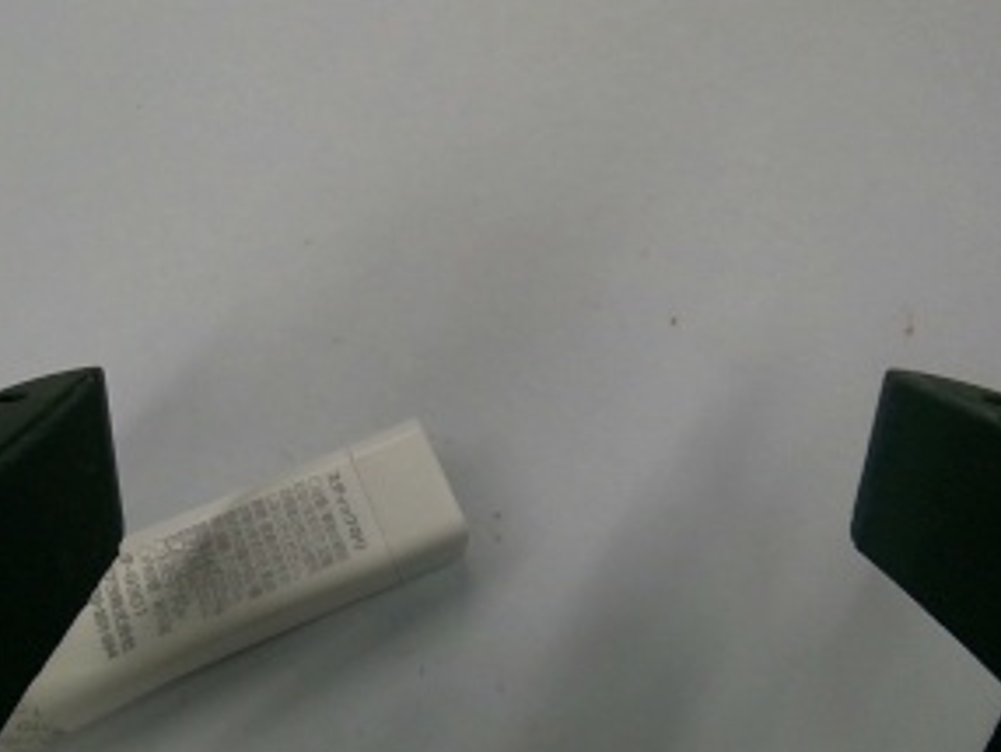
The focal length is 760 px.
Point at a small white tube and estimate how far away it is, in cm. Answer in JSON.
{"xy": [232, 571], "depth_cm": 10.8}
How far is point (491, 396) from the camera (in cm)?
13.8
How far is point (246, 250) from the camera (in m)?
0.15
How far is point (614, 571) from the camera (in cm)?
12.6
